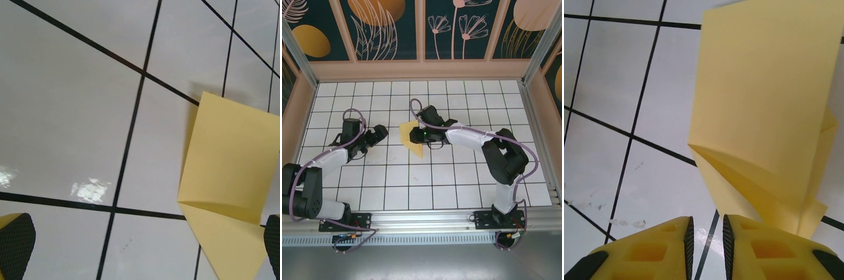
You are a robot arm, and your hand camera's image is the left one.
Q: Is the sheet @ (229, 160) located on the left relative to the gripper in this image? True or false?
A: False
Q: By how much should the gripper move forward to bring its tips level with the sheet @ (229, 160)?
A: It's 11.7 cm.
